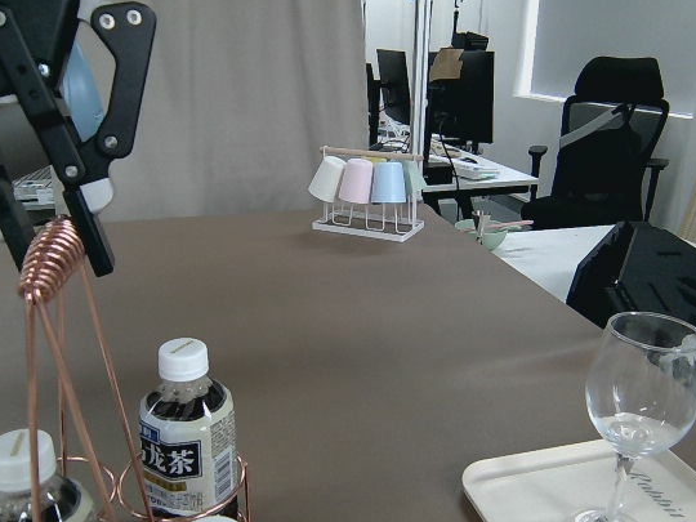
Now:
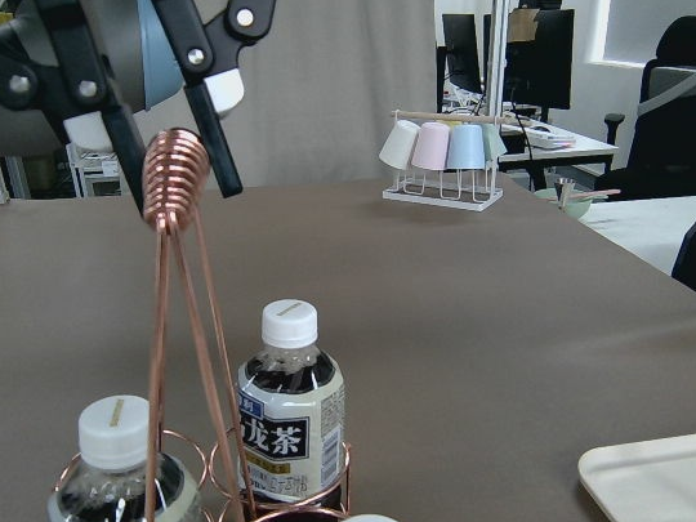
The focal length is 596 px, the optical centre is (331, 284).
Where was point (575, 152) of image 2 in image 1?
[496, 183]
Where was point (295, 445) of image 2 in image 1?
[189, 465]
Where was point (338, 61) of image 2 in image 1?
[273, 95]
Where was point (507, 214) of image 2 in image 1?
[426, 245]
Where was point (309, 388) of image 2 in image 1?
[200, 415]
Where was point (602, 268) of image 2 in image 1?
[506, 296]
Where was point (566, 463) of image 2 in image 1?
[454, 475]
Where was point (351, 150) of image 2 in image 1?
[287, 179]
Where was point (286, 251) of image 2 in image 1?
[215, 282]
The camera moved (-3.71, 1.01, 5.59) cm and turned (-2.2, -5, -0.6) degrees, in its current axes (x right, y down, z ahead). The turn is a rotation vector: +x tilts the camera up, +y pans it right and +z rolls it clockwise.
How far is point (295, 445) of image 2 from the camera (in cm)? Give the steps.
Match in image 1: (189, 465)
Lens distortion: small
Corrected for the turn = (189, 465) rotated by (2.2, 5, 0.6) degrees = (242, 436)
Disparity in x = 242 − 295 = -53 px
Pixels from centre = 242 − 331 = -89 px
Depth = (focal length × move right − pixels from centre × move ahead) ÷ disparity = (596 × (-3.71) − (-89) × 5.59) ÷ (-53) = (-2211.16 − (-497.51)) ÷ (-53) = -1713.65 ÷ (-53) = 32.3 cm
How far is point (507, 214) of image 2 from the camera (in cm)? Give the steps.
Match in image 1: (426, 245)
Lens distortion: small
Corrected for the turn = (426, 245) rotated by (2.2, 5, 0.6) degrees = (481, 222)
Disparity in x = 481 − 507 = -26 px
Pixels from centre = 481 − 331 = 150 px
Depth = (focal length × move right − pixels from centre × move ahead) ÷ disparity = (596 × (-3.71) − 150 × 5.59) ÷ (-26) = (-2211.16 − 838.5) ÷ (-26) = -3049.66 ÷ (-26) = 117.3 cm
